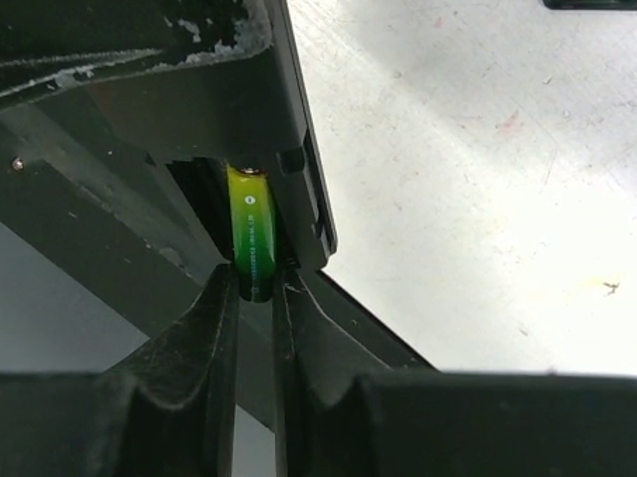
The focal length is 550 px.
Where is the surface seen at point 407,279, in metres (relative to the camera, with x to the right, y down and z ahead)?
(0.047, 0.022, 0.306)

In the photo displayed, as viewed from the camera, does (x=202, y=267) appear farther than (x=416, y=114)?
Yes

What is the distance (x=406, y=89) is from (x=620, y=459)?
0.226 m

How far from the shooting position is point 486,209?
27.1cm

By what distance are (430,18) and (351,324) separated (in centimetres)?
17.9

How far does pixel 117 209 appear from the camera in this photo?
0.316 meters

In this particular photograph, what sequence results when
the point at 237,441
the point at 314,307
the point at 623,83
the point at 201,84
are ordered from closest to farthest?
the point at 201,84
the point at 314,307
the point at 623,83
the point at 237,441

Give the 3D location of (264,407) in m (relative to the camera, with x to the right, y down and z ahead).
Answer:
(-0.038, 0.118, 0.393)

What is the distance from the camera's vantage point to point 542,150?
0.818ft

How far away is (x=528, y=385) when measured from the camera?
0.035m

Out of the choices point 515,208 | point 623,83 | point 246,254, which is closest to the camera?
point 246,254

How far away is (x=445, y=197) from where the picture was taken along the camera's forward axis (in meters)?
0.272

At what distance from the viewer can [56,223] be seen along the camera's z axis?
1.087 feet

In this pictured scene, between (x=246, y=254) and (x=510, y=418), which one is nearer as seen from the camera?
(x=510, y=418)

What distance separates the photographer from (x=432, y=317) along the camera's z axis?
0.318 m

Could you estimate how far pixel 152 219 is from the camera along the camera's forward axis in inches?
12.40

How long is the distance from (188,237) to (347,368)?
0.252 m

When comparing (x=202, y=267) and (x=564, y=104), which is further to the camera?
(x=202, y=267)

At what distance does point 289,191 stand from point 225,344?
0.116 ft

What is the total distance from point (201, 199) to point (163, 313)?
0.249 m

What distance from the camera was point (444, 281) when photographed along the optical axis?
301 mm

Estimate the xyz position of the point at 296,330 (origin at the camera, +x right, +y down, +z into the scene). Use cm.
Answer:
(-0.4, 1.6, 9.6)
